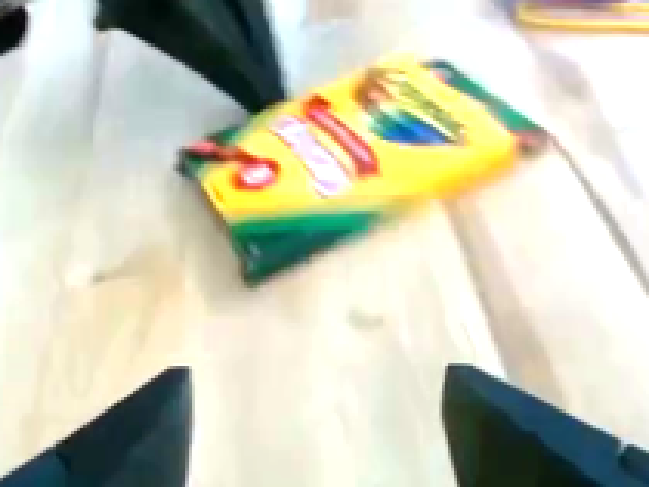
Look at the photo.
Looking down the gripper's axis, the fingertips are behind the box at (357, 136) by 12.9 centimetres.
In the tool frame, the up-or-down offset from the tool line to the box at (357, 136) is 3.1 centimetres up.
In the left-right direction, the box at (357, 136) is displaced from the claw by 1.8 centimetres to the right.
